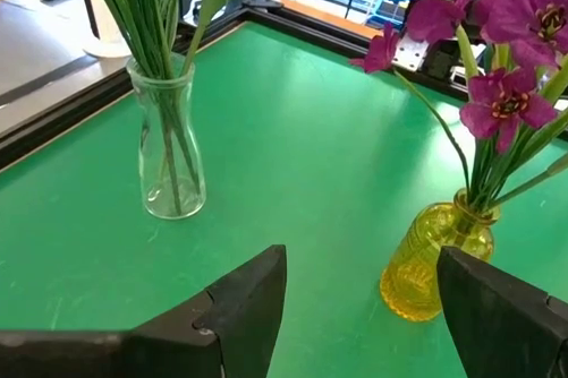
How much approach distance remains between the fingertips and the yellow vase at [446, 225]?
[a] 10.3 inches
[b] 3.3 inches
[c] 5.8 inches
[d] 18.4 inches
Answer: c
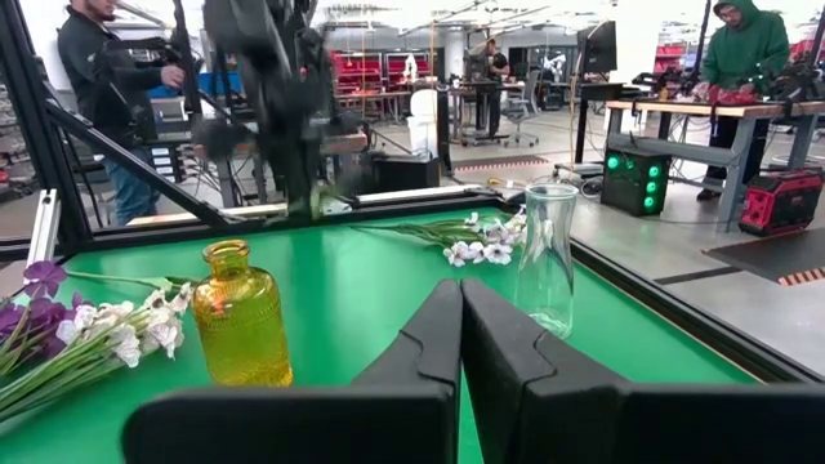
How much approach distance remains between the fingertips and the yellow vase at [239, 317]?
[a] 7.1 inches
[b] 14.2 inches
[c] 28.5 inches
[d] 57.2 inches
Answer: a
